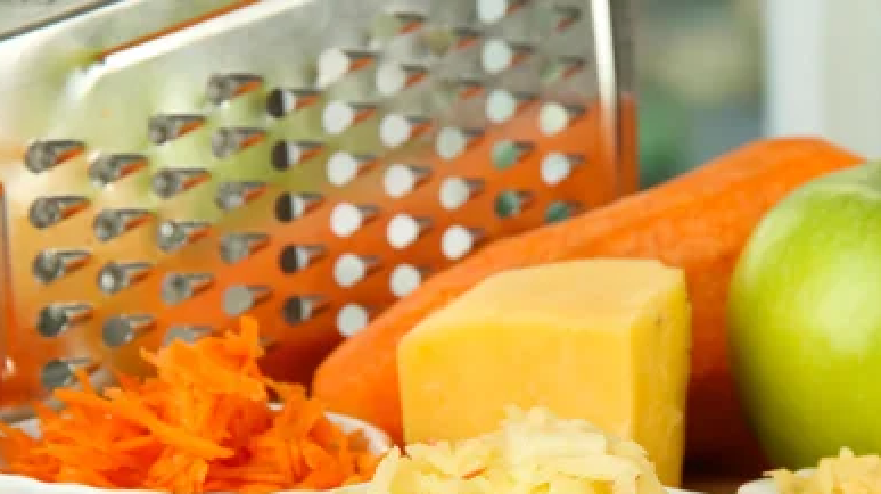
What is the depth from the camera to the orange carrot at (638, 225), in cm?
90.9
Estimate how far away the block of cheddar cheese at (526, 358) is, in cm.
84.9
